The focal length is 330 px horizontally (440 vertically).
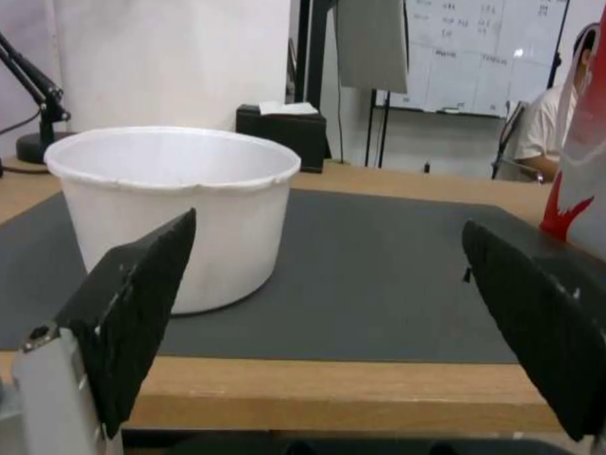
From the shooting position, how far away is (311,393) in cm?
23.5

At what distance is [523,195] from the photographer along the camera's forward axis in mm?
785

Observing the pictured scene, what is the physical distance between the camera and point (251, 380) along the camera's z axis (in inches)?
9.41

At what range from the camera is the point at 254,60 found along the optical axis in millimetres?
790

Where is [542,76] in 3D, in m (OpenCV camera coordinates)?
(2.148, -1.017, 2.867)

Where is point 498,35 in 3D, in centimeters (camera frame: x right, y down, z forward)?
(167.3, -123.1, 273.7)

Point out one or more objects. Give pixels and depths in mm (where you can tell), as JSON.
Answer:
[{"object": "bowl", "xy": [177, 205]}, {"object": "mat", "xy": [371, 279], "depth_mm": 369}]

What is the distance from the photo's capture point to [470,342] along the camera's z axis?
0.297m

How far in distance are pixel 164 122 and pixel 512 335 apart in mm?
848

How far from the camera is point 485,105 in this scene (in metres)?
2.889

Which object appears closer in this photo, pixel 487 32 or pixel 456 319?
pixel 456 319

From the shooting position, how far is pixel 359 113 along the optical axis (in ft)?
9.675

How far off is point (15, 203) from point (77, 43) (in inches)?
17.87

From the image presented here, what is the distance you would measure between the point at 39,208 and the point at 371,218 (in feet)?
1.557

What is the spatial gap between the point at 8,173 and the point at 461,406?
0.688 metres

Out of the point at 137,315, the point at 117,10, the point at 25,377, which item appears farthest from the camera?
the point at 117,10

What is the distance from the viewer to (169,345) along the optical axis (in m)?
0.253

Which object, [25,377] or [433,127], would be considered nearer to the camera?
[25,377]
